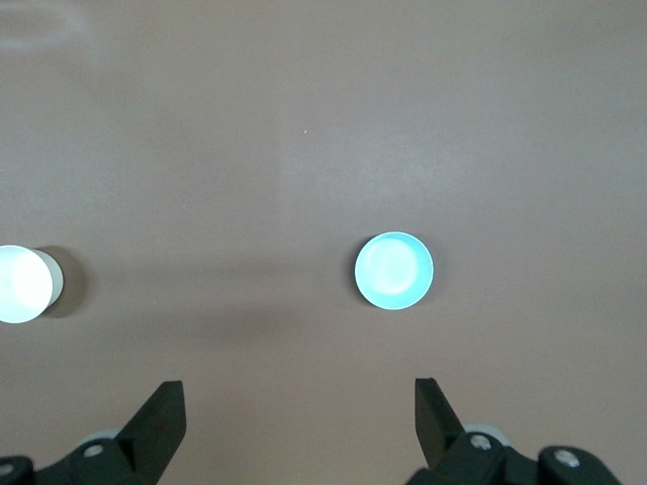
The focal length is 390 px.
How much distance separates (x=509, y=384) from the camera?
661mm

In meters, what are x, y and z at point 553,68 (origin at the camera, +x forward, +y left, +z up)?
(0.610, -0.358, 0.277)

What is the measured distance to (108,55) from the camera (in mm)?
607

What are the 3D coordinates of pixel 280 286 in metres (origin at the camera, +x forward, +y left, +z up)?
(0.645, 0.075, -0.070)

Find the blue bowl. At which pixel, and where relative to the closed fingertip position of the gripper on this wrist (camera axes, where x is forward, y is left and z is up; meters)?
(394, 271), offset (0.473, -0.122, 0.016)

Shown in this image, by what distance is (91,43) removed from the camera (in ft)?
1.986

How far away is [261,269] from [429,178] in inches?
12.16

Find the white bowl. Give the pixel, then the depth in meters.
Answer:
(22, 284), 0.603 meters

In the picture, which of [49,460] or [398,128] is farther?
[49,460]

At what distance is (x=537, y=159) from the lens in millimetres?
624

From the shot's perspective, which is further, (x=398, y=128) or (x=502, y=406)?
(x=502, y=406)

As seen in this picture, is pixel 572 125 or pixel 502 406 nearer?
pixel 572 125

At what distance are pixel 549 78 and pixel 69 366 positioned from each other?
3.015 ft

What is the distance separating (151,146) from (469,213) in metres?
0.523

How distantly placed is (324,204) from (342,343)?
0.763 feet

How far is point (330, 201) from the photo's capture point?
0.631 metres

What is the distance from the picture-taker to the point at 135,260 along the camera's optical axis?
0.640 metres

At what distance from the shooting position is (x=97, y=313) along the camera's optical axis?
0.649 meters

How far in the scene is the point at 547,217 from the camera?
63.4 centimetres
